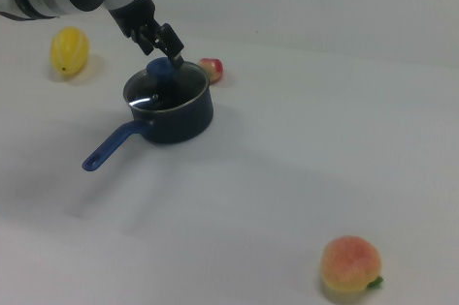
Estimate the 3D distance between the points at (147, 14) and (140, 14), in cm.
1.6
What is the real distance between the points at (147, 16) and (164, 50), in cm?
7.1
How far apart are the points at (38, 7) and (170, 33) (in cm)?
23.5
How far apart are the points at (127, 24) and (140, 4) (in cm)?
4.4
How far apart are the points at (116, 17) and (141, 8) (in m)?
0.046
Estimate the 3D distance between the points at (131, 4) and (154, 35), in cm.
7.6
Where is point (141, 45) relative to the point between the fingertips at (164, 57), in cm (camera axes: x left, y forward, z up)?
4.6, 0.8, 2.3
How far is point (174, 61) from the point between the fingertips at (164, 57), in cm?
5.3
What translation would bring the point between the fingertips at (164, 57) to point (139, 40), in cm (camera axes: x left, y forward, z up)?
4.8, 0.1, 3.3
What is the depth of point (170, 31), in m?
1.022
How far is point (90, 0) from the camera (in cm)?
86.5
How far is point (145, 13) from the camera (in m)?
1.012
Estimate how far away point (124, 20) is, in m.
1.007
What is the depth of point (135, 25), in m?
1.016
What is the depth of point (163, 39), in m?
1.016
